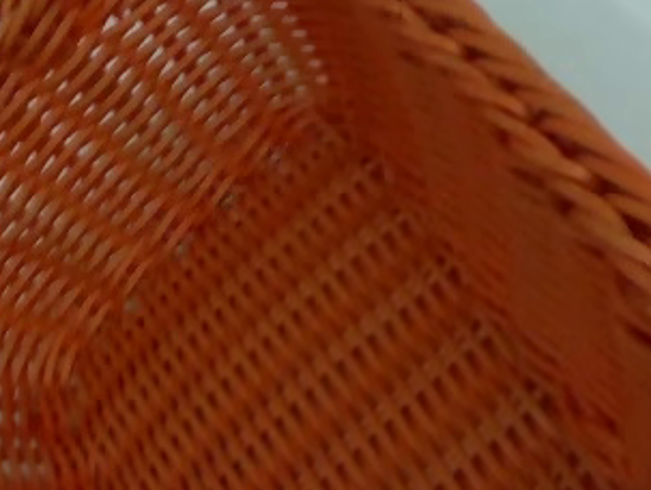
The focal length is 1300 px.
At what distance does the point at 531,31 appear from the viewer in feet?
1.207

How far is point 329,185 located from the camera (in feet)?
1.263

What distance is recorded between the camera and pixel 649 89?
13.22 inches

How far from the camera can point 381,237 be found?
0.365 metres

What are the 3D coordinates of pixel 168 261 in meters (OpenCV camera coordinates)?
(-0.049, 0.005, 0.408)

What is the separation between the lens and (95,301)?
1.343 ft

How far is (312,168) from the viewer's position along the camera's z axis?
392 millimetres

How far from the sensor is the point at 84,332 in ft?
1.341

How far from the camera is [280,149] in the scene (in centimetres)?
40.1

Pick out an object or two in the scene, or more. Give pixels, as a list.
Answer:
- orange basket [276,424]
